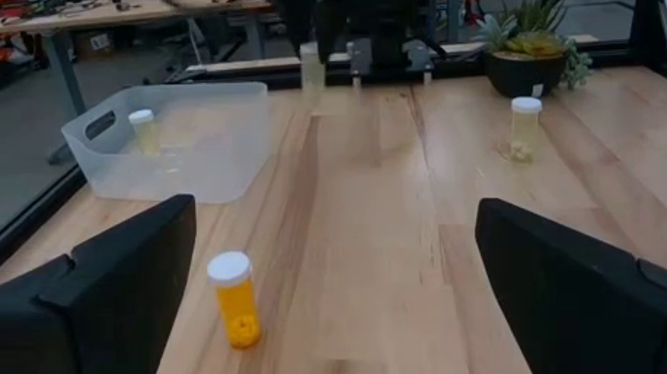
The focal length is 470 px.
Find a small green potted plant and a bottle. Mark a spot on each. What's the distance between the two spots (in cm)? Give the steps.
Small green potted plant: at (535, 58), depth ≈ 58.5 cm
Bottle: at (230, 265), depth ≈ 28.7 cm
Difference in the image plane ≈ 37.8 cm
Depth difference = 58.5 − 28.7 = 29.8 cm
Distance = √(difference in the image plane² + depth difference²) = √(37.8² + 29.8²) = 48.1 cm
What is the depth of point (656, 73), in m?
0.642
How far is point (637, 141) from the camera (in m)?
0.485
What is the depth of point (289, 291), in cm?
34.9
